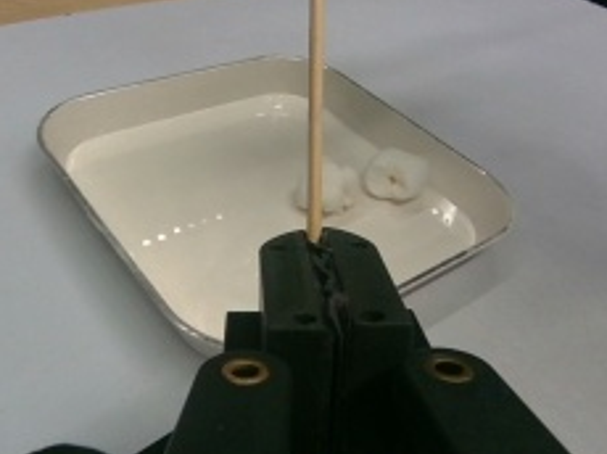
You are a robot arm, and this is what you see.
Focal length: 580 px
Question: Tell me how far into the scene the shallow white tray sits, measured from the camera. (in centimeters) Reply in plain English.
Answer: Looks like 25 cm.

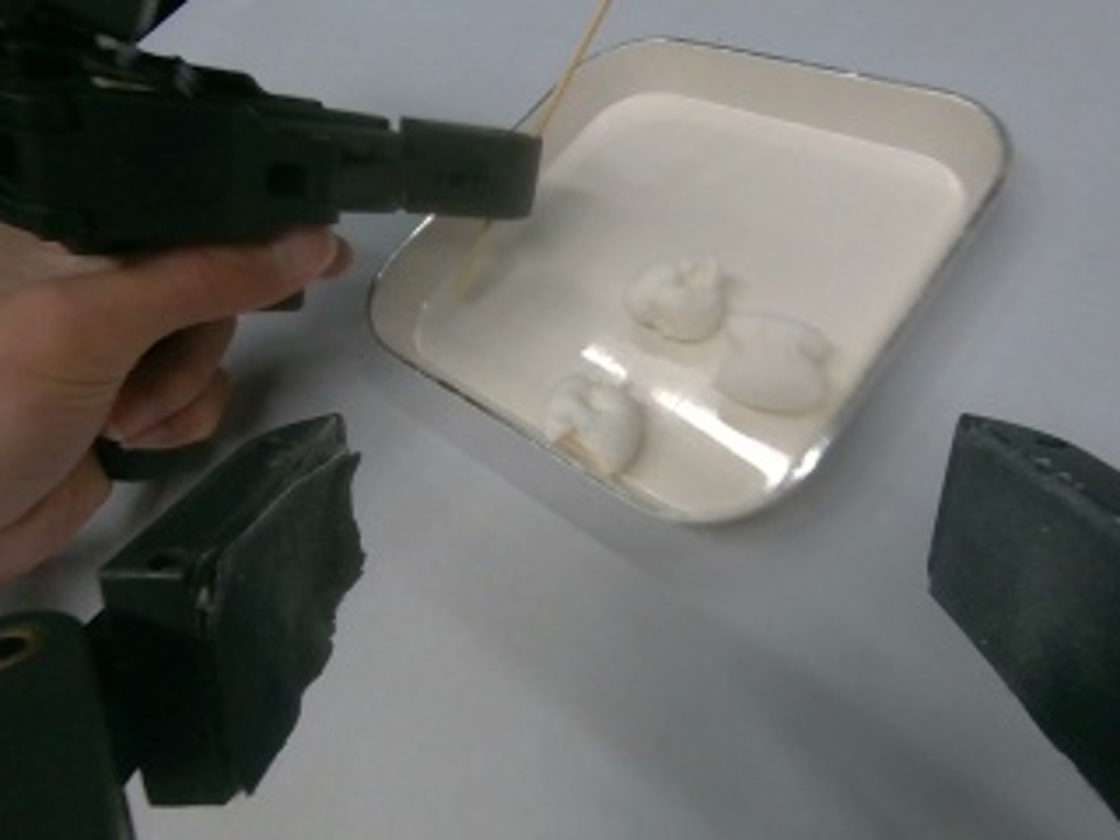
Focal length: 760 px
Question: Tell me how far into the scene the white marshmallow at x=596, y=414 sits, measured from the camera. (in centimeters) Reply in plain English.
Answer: Looks like 20 cm.

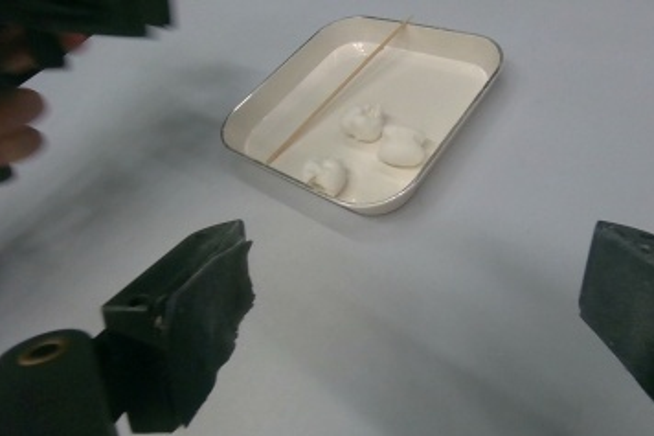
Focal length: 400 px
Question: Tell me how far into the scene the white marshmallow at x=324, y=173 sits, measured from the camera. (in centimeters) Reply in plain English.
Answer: Looks like 23 cm.

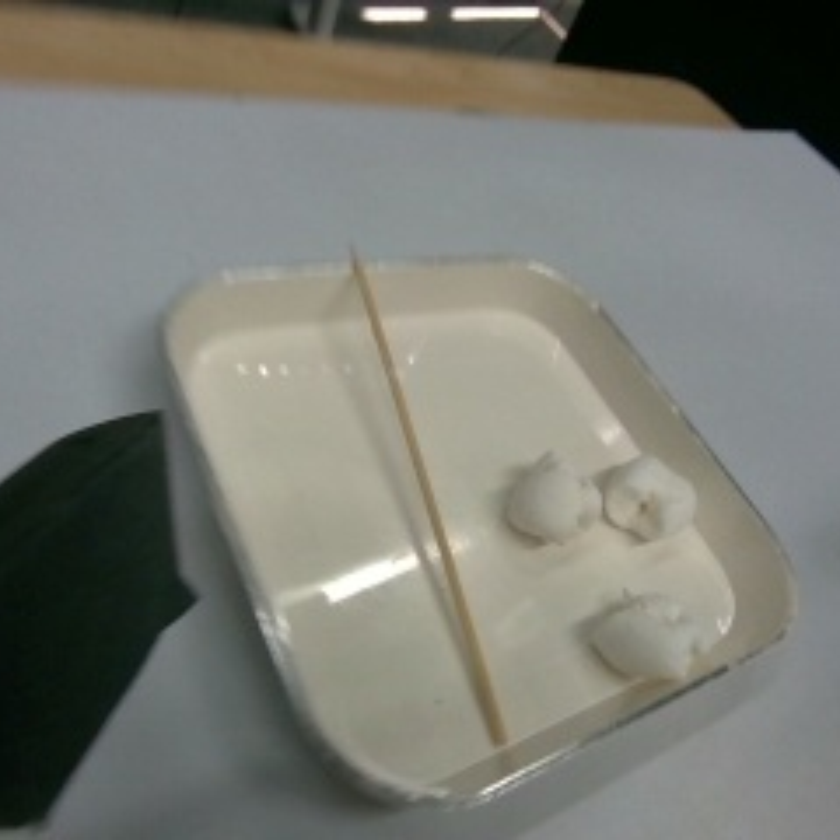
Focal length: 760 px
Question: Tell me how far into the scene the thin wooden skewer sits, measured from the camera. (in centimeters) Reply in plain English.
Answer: Looks like 24 cm.

